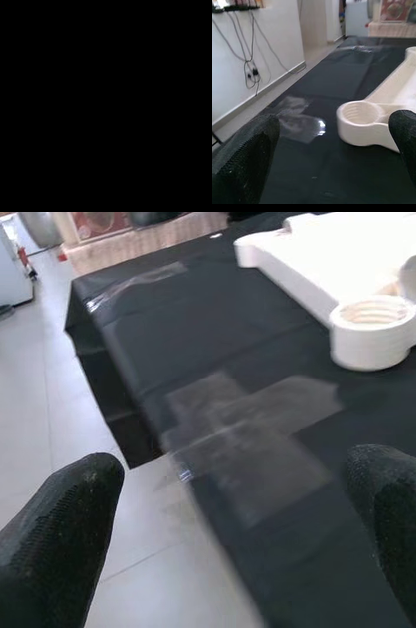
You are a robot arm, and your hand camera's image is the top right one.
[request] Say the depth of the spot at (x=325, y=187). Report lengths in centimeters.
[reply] 17.2
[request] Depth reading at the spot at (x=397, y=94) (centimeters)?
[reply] 28.3
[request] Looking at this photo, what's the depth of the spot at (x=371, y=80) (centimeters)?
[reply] 35.1
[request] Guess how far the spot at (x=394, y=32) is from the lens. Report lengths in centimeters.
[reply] 102.3
